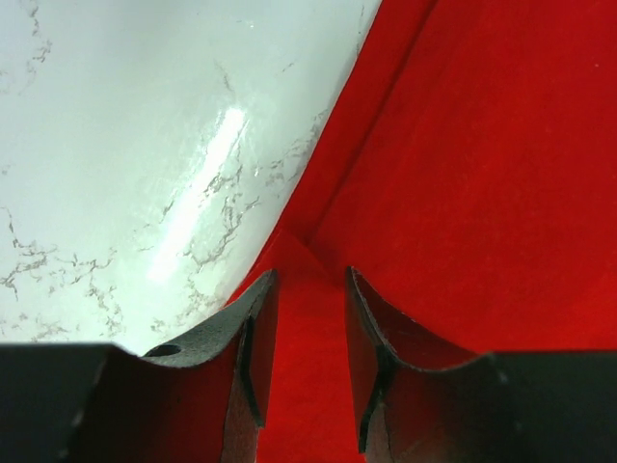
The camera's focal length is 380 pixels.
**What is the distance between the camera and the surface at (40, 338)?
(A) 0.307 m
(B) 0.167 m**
(B) 0.167 m

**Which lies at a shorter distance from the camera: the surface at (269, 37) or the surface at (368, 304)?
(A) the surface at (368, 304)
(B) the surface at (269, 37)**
(A) the surface at (368, 304)

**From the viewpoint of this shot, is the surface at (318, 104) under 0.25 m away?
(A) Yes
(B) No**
(A) Yes

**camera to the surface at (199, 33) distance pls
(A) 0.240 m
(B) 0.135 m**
(B) 0.135 m

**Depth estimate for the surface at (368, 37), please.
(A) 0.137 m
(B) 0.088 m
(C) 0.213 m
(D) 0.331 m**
(A) 0.137 m

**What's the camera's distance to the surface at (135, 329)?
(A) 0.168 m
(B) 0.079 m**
(A) 0.168 m

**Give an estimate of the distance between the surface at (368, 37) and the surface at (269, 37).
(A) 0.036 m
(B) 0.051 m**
(A) 0.036 m

